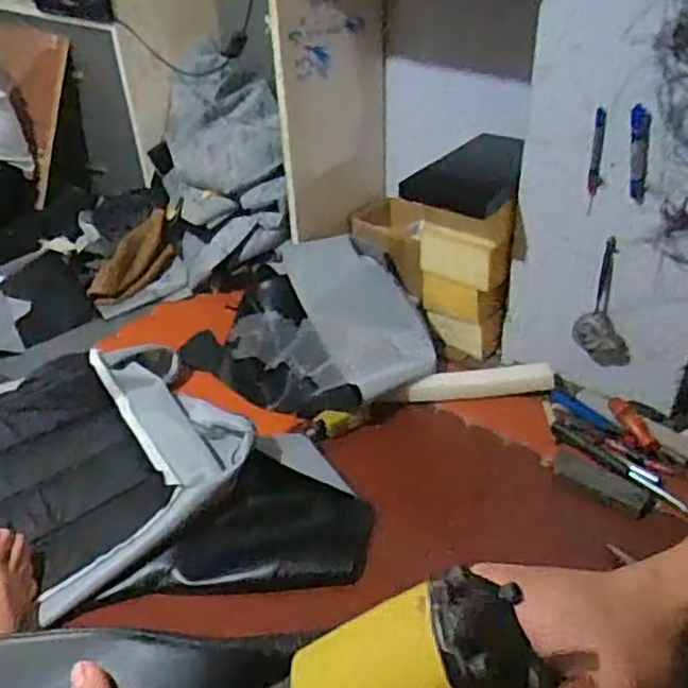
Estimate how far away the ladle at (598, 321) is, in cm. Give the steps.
Opposite edges: (607, 238), (623, 366)
Real size across the view ≈ 21.8 cm
Size in the image = √((623 - 607)² + (366 - 238)²) = 129 px
Focal length ≈ 710 px
Depth = focal length × real size / size in the image = 710 × 21.8 / 129 = 120.0 cm
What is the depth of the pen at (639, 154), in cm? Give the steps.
Opposite edges: (641, 103), (639, 204)
Real size across the view ≈ 15.3 cm
Size in the image = √((641 - 639)² + (204 - 103)²) = 101 px
Depth = focal length × real size / size in the image = 710 × 15.3 / 101 = 107.6 cm
